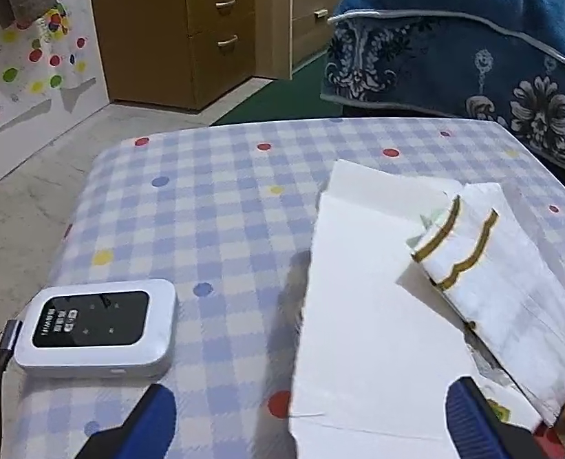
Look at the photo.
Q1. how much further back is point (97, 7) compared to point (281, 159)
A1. around 0.921 metres

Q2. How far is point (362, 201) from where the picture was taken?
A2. around 0.217 metres

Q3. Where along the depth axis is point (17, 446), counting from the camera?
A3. around 0.170 metres

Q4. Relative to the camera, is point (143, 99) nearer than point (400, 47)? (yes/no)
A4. no

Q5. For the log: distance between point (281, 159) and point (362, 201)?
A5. around 0.160 metres

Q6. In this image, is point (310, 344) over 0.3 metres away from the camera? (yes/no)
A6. no

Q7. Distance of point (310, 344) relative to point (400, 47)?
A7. around 0.515 metres

